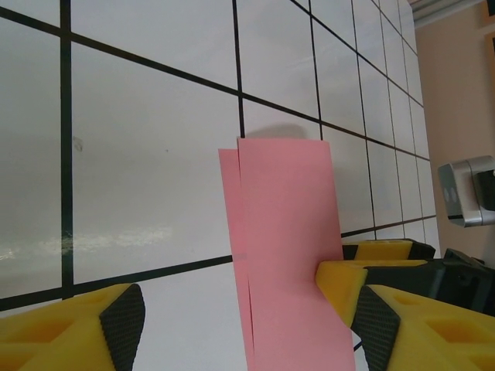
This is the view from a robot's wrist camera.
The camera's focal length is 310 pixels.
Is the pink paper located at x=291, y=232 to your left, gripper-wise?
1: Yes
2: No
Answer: 2
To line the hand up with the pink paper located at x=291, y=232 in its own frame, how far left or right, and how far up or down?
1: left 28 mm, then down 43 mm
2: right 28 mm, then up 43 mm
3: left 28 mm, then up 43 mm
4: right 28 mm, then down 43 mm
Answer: 4
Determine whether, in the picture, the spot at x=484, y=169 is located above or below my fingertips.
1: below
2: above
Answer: 2
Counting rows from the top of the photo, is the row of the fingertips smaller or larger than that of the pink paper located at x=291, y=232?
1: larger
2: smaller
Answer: 1
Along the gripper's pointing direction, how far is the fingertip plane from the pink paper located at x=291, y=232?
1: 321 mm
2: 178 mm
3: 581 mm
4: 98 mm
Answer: 4
